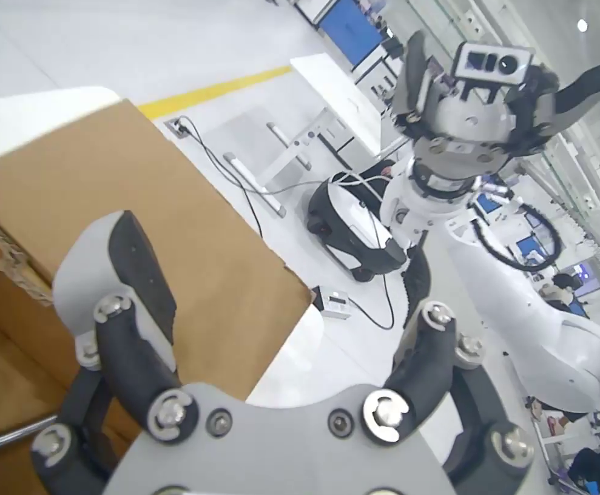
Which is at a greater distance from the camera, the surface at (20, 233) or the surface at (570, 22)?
the surface at (570, 22)
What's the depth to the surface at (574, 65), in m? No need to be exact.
6.2 m
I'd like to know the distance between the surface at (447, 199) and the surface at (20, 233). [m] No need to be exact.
0.3 m
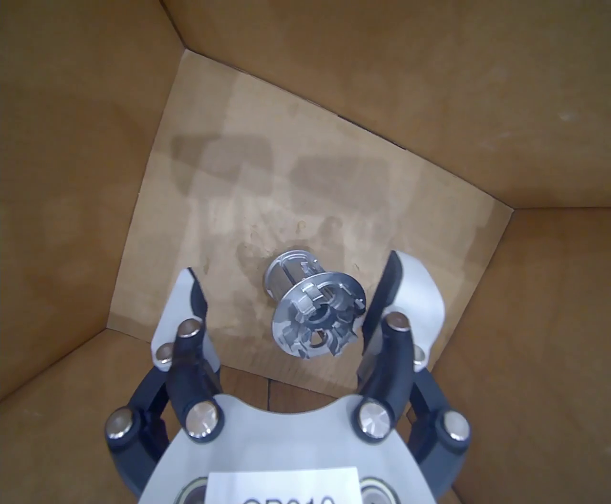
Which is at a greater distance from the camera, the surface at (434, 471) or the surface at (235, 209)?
the surface at (235, 209)
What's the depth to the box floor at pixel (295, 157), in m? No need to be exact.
0.2 m
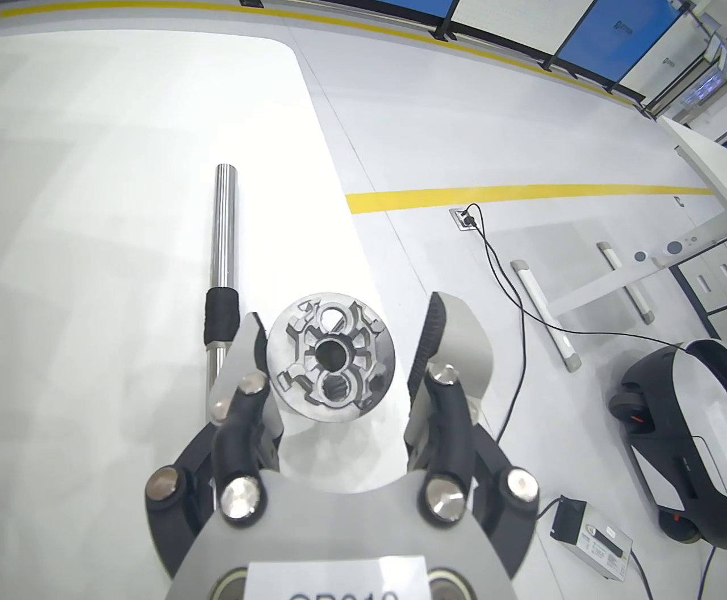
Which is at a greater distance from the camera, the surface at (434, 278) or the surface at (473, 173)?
the surface at (473, 173)
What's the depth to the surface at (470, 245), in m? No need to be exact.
1.2 m
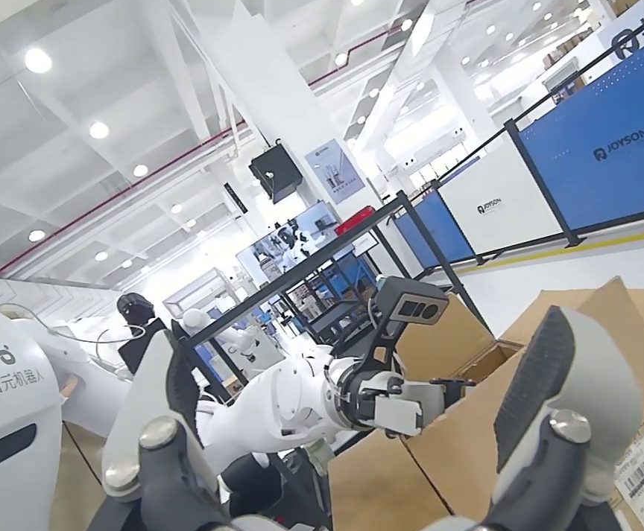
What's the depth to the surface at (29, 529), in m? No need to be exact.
0.4 m
